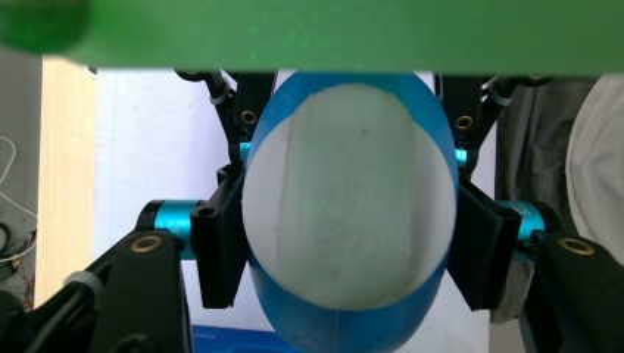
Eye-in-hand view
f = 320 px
Estimate, in the real 3D scene, the distance from point (540, 100) to point (114, 97). Round it.
55 centimetres
Estimate, in the real 3D scene, the distance from point (314, 287) to point (501, 234). Round it.
5 centimetres
Estimate, in the real 3D scene, the distance from point (68, 252) to point (287, 277). Round it.
49 centimetres
Has point (501, 234) got more than 10 centimetres of space between it and the camera?
no
depth check: point (314, 287) beyond point (540, 100)?
no
What depth does the camera see point (68, 252) at? Round it.
43 centimetres
Guess how far point (114, 97) is from the lens. Round it.
41 centimetres
